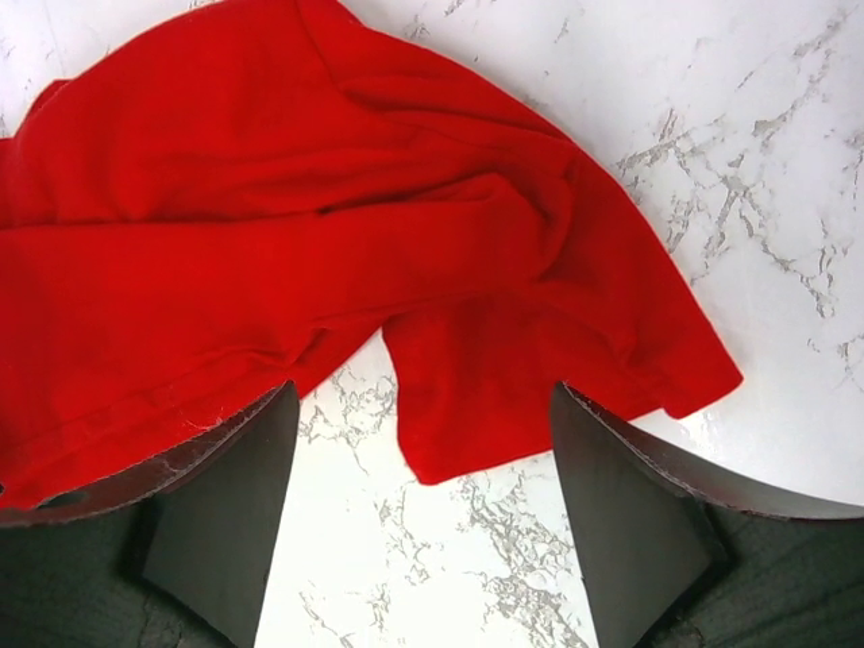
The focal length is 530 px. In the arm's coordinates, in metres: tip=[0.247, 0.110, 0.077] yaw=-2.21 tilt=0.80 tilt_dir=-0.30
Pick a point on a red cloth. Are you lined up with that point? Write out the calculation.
Red cloth: at (274, 181)
Spot straight below the gripper: (474, 359)
Error right in the image ~ -0.078 m
Error up in the image ~ 0.069 m
Image right, in the arm's axes = (cos(yaw), sin(yaw)) = (cos(-2.21), sin(-2.21)) = (-0.597, -0.803)
Image up, in the arm's axes = (-sin(yaw), cos(yaw)) = (0.803, -0.597)
Move = error right * image right + error up * image up = -0.078 * (-0.597, -0.803) + 0.069 * (0.803, -0.597) = (0.102, 0.021) m
Goal = tip + move = (0.247, 0.110) + (0.102, 0.021) = (0.349, 0.131) m
Length of the move = sqrt(0.102**2 + 0.021**2) = 0.104 m
Lined up (within 0.02 m)? 0.104 >= 0.02, so no
